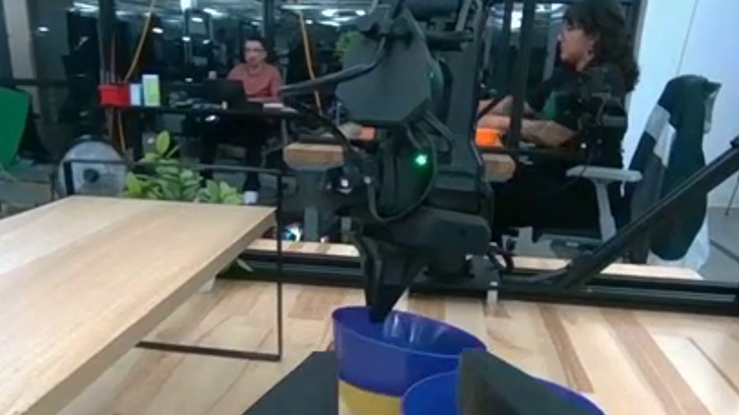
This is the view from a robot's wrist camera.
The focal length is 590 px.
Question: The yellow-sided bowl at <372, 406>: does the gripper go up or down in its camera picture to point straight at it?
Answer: down

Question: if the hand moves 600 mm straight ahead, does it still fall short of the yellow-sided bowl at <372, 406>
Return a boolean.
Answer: false

